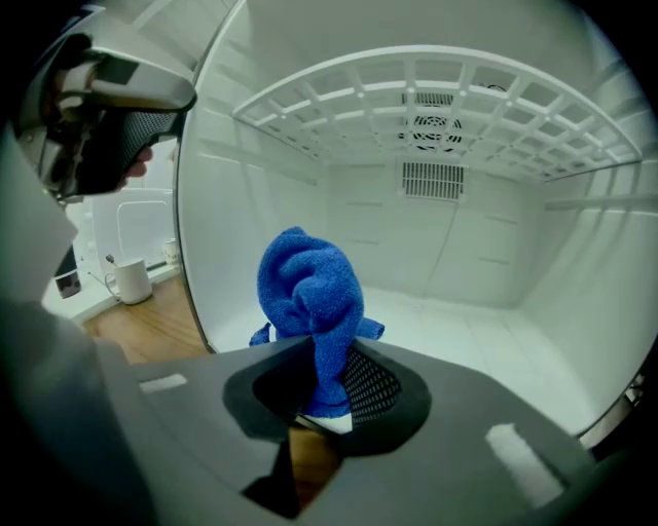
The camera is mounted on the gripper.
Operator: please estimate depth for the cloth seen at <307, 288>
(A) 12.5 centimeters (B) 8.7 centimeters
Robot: B
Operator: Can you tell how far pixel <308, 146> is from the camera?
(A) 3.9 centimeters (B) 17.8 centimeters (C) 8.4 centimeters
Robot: B
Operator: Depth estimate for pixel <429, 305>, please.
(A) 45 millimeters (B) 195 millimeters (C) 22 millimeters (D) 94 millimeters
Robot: B
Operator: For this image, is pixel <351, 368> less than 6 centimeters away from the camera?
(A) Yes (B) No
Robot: B
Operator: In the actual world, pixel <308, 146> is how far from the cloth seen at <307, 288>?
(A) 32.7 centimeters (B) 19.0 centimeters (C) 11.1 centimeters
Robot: B
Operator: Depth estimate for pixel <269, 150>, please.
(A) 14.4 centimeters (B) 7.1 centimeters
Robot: A
